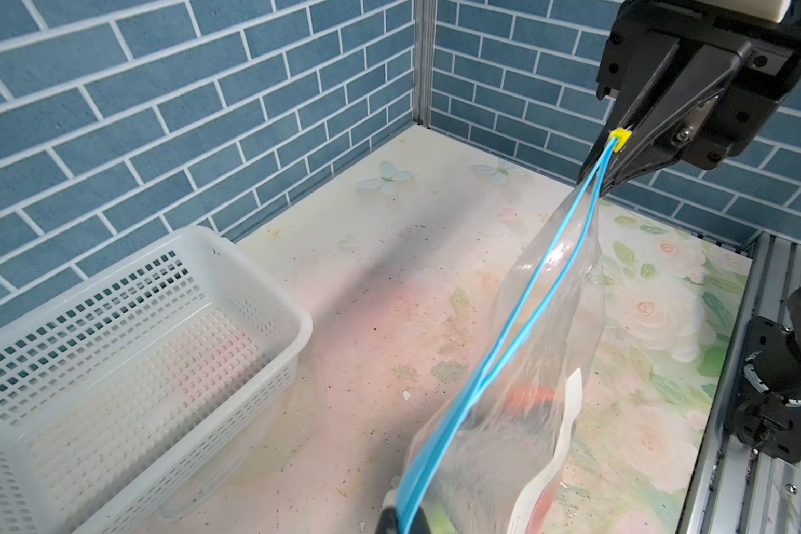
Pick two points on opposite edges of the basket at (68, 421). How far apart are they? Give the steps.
Physical size ~ 25.0 cm
Edges: (28, 313), (148, 515)
Size in the image = sqrt((148 - 28)**2 + (515 - 313)**2) = 235 px
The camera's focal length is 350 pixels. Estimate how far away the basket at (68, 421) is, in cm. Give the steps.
Distance from the camera = focal length * physical size / size in the image = 350 * 25.0 / 235 = 37.2 cm
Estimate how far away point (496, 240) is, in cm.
61.2
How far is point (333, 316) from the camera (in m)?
0.517
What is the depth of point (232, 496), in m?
0.378
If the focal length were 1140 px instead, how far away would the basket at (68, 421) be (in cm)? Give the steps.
Distance from the camera = focal length * physical size / size in the image = 1140 * 25.0 / 235 = 121.3 cm
